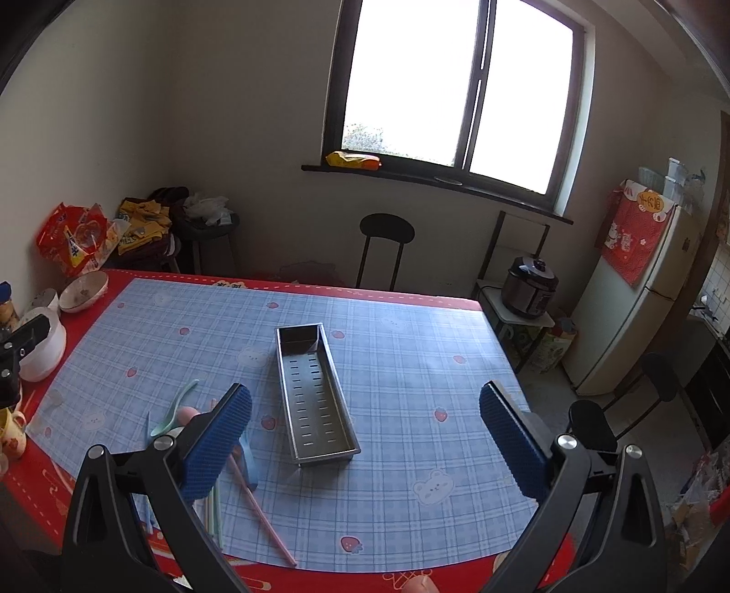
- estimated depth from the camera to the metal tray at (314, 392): 48cm
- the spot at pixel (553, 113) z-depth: 110cm
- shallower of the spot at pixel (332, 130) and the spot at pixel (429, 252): The spot at pixel (332, 130)
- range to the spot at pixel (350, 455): 39cm
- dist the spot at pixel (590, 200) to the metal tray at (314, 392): 191cm
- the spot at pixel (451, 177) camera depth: 136cm
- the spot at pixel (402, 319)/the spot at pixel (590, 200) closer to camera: The spot at pixel (402, 319)
